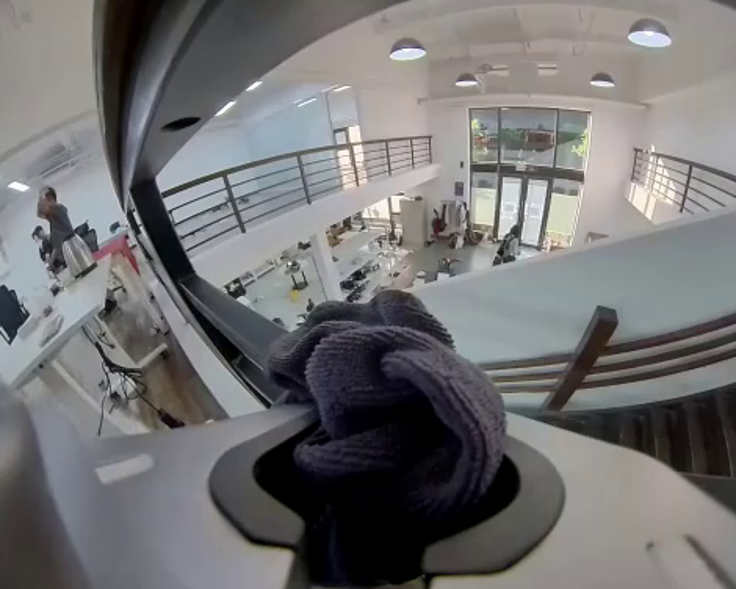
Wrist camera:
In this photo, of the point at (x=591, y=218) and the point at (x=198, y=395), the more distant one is the point at (x=591, y=218).
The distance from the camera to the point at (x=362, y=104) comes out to 3.62 meters.
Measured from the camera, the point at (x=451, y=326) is 1.75 meters away.
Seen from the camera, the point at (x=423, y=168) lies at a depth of 5.20 meters.
